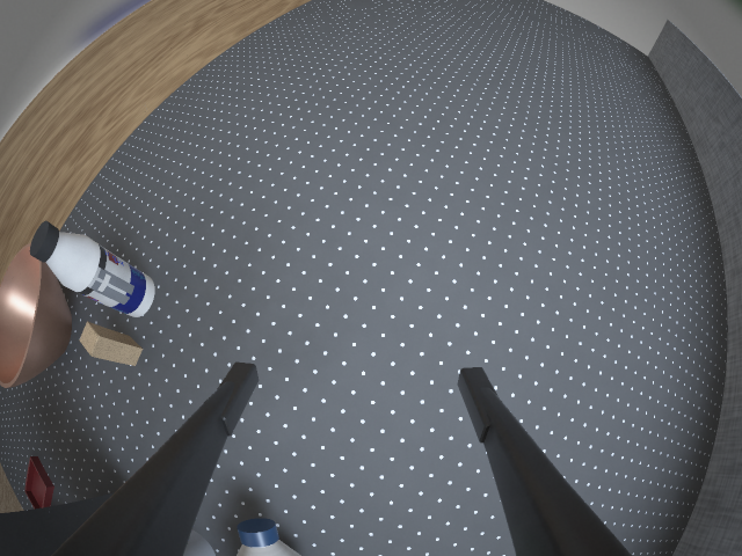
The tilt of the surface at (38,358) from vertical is 27°.
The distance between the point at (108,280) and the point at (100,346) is 0.059 m.
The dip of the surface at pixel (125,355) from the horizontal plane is 90°.
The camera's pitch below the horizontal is 69°.
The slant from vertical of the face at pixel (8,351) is 28°.
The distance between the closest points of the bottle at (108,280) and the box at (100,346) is 0.021 m.
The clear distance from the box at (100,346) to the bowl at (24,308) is 0.071 m.
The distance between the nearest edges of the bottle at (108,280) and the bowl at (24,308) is 0.063 m.
